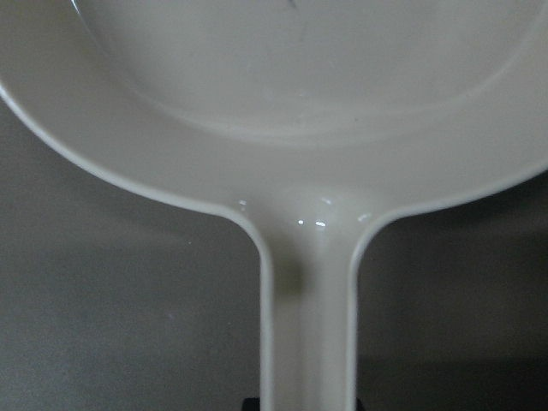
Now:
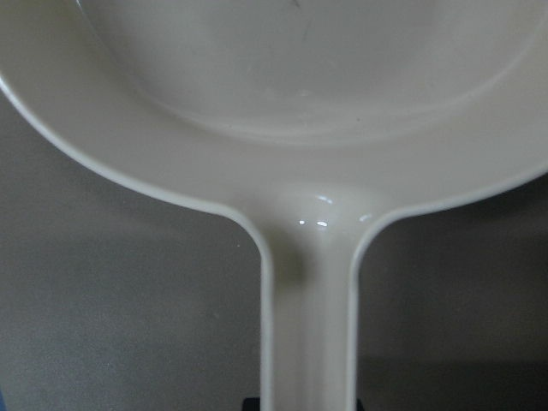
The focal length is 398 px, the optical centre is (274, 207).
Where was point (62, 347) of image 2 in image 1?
[9, 354]
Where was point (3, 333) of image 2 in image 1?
out of view
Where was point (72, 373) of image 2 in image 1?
[21, 382]
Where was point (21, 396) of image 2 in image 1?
out of view
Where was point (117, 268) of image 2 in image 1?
[63, 269]
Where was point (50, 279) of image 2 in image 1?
out of view
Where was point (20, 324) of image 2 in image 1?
out of view
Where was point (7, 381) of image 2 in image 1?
out of view
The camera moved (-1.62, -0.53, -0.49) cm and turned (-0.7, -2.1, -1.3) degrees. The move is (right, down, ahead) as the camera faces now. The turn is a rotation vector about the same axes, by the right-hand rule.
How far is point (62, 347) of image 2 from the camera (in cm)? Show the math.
Same point in image 1: (9, 354)
Lens distortion: small
Corrected for the turn = (9, 354) rotated by (0.7, 2.1, 1.3) degrees = (28, 339)
Parallax in x = 28 − 62 = -34 px
Pixels from centre = 28 − 274 = -246 px
Depth = (focal length × move right − pixels from centre × move ahead) / parallax = (398 × (-1.62) − (-246) × (-0.49)) / (-34) = (-644.76 − 120.54) / (-34) = -765.3 / (-34) = 22.5 cm
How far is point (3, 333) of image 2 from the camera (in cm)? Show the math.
Same point in image 1: out of view, so can't triangulate
Depth ≈ 21.8 cm
